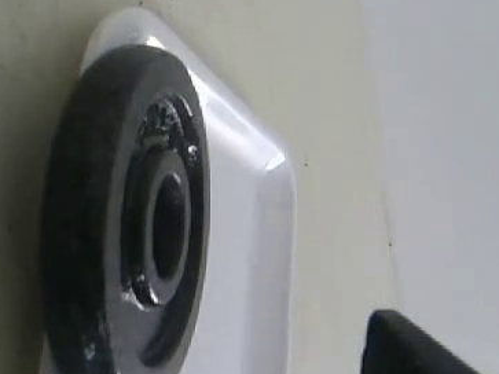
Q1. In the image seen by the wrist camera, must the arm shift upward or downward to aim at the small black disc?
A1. up

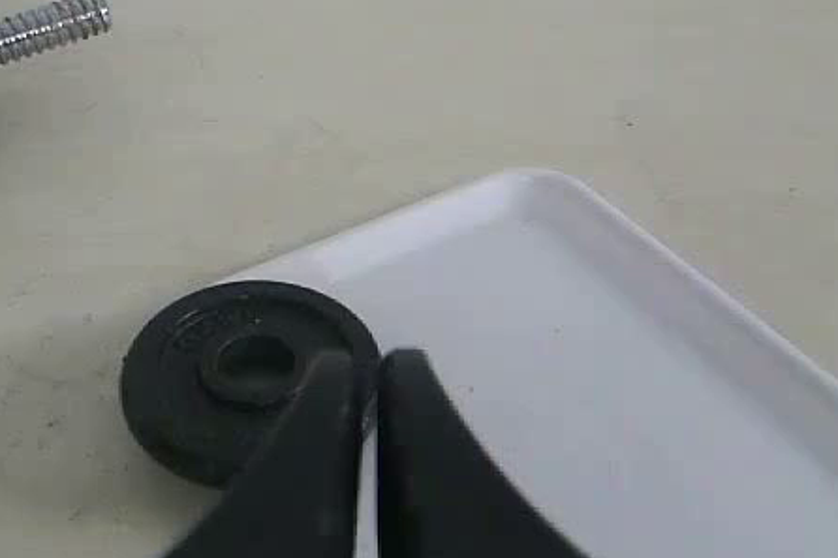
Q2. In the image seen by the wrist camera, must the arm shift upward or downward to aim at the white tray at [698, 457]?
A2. down

